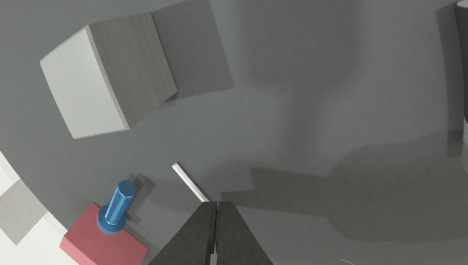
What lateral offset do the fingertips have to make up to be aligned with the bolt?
For the bolt: 67 mm left.
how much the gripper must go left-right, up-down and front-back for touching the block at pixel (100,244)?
101 mm left, 64 mm down and 20 mm forward.
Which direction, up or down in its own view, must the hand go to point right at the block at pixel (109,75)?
Nudge it up.
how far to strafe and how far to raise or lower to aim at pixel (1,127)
Move 262 mm left and 18 mm up to align with pixel (1,127).
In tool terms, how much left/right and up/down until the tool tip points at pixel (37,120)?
Needs 151 mm left and 35 mm up to point at pixel (37,120).
